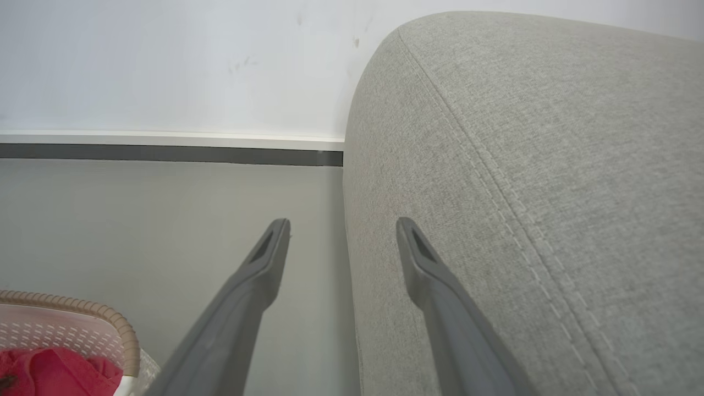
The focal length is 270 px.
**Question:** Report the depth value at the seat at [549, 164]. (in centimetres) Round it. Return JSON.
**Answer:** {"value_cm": 11}

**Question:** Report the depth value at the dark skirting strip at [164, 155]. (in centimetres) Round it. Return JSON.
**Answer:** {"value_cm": 54}

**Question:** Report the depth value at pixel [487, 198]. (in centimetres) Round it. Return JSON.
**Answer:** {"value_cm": 12}

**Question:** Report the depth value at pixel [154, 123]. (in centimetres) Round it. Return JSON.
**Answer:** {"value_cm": 49}

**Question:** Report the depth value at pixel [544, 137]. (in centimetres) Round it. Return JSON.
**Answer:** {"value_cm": 12}

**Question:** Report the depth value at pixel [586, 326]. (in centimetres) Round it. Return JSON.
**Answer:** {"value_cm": 8}

